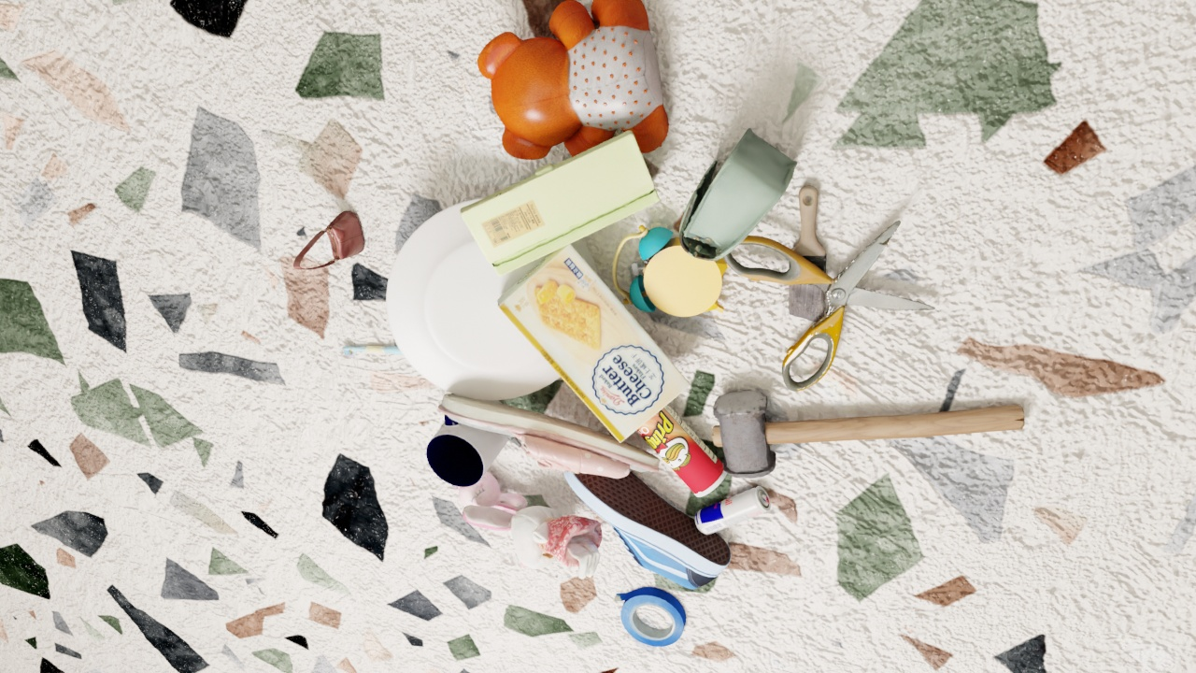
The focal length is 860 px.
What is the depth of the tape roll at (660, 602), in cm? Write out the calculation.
Endpoints: (621, 616), (686, 616)
Physical size ≈ 9.1 cm
Size in pixels = 686 - 621 = 65 px
Distance from the camera = focal length · physical size / size in pixels = 860 · 9.1 / 65 = 120.4 cm
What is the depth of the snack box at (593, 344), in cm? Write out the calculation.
Endpoints: (530, 270), (657, 415)
Physical size ≈ 21.2 cm
Size in pixels = √((657 - 530)² + (415 - 270)²) = 193 px
Distance from the camera = focal length · physical size / size in pixels = 860 · 21.2 / 193 = 94.5 cm
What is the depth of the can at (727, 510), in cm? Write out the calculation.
Endpoints: (695, 525), (768, 496)
Physical size ≈ 9.7 cm
Size in pixels = √((768 - 695)² + (525 - 496)²) = 79 px
Distance from the camera = focal length · physical size / size in pixels = 860 · 9.7 / 79 = 105.6 cm
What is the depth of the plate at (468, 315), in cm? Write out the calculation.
Endpoints: (441, 210), (508, 399)
Physical size ≈ 22.7 cm
Size in pixels = √((508 - 441)² + (399 - 210)²) = 201 px
Distance from the camera = focal length · physical size / size in pixels = 860 · 22.7 / 201 = 97.1 cm
